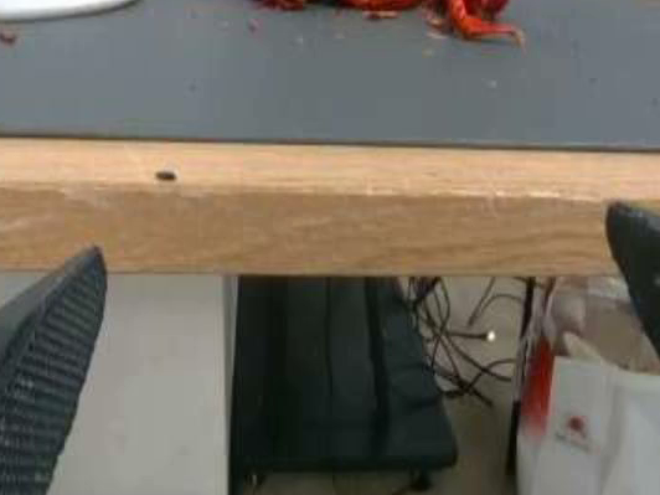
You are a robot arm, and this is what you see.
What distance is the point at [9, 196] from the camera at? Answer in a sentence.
Seen from the camera, the point at [9, 196] lies at a depth of 161 mm.
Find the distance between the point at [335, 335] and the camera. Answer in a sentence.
The point at [335, 335] has a depth from the camera of 1398 mm.
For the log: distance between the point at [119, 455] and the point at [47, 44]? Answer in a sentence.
As the crow flies, the point at [119, 455] to the point at [47, 44] is 821 mm.
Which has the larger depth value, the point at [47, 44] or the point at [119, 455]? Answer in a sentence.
In this photo, of the point at [47, 44] and the point at [119, 455], the more distant one is the point at [119, 455].
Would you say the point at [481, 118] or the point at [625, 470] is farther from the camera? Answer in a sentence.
When the point at [481, 118] and the point at [625, 470] are compared by camera distance, the farther is the point at [625, 470].
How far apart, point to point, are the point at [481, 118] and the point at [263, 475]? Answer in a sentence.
The point at [481, 118] and the point at [263, 475] sit about 1027 mm from each other.
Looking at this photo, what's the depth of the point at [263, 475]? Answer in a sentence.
The estimated depth of the point at [263, 475] from the camera is 1172 mm.
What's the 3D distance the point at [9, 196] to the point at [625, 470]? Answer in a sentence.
The distance of the point at [9, 196] from the point at [625, 470] is about 1075 mm.
